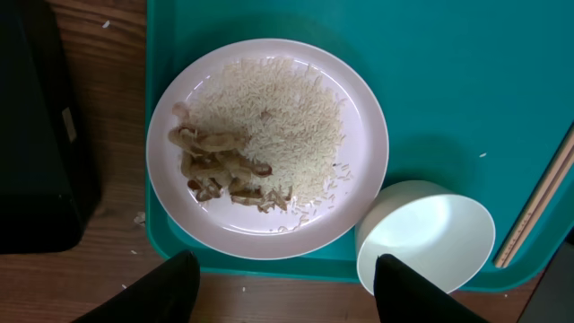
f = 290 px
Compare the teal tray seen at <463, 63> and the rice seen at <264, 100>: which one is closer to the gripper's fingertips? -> rice
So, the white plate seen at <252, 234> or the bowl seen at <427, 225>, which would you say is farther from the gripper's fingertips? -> bowl
